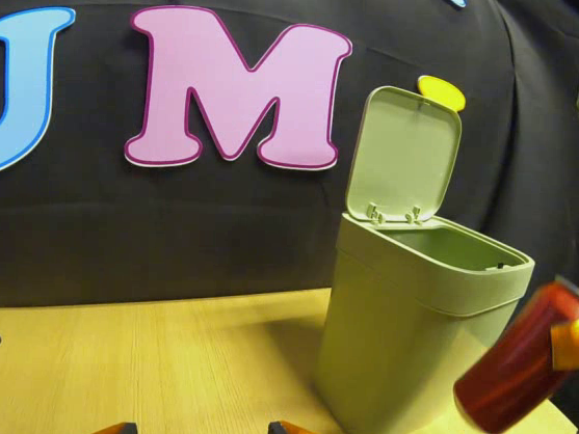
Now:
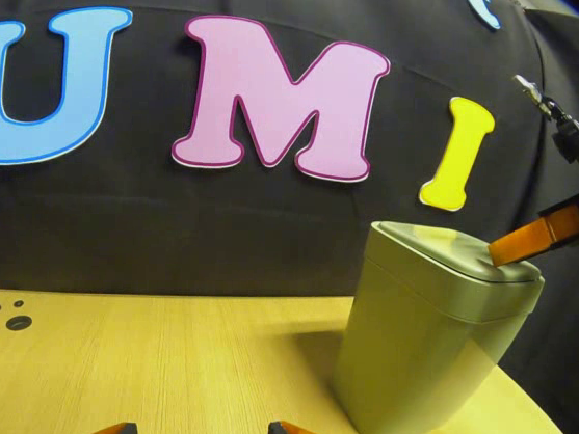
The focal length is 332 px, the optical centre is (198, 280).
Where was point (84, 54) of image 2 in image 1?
[26, 58]
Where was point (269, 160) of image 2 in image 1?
[230, 153]
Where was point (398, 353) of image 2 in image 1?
[382, 351]
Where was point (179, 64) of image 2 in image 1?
[127, 60]
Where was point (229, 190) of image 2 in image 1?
[189, 188]
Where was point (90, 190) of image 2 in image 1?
[45, 199]
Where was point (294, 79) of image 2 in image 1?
[250, 66]
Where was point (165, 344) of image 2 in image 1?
[138, 353]
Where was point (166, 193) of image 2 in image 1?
[123, 196]
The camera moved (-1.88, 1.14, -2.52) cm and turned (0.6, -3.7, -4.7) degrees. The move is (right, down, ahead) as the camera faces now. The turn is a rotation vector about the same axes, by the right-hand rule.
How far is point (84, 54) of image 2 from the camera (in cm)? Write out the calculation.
Match in image 1: (26, 58)
Lens distortion: too large to triangulate
Depth by eye ≈ 32.9 cm
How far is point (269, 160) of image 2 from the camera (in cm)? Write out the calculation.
Match in image 1: (230, 153)
Lens distortion: too large to triangulate
Depth by eye ≈ 46.7 cm
